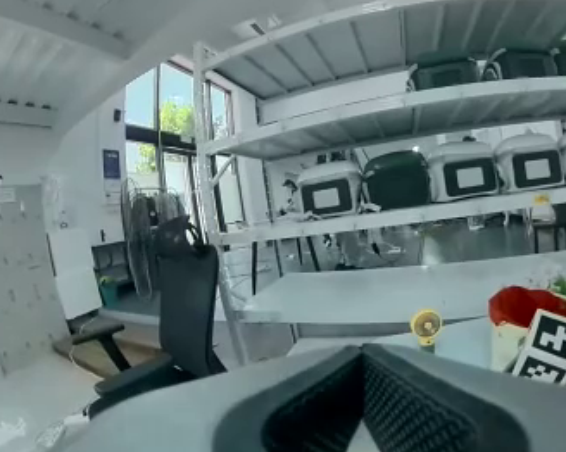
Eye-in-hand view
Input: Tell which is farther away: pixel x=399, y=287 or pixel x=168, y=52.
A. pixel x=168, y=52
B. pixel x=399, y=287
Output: A.
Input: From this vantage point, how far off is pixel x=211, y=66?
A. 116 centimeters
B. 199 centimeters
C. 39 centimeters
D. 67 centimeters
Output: A.
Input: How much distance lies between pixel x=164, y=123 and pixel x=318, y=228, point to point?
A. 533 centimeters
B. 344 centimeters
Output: A.
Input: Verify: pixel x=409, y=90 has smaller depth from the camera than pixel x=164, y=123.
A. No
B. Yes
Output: B.
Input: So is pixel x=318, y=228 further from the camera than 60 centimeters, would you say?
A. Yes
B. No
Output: A.
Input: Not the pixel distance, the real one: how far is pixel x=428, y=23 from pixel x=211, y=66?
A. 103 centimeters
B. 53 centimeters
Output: A.
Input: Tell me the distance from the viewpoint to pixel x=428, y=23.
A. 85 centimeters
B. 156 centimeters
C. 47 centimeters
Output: A.
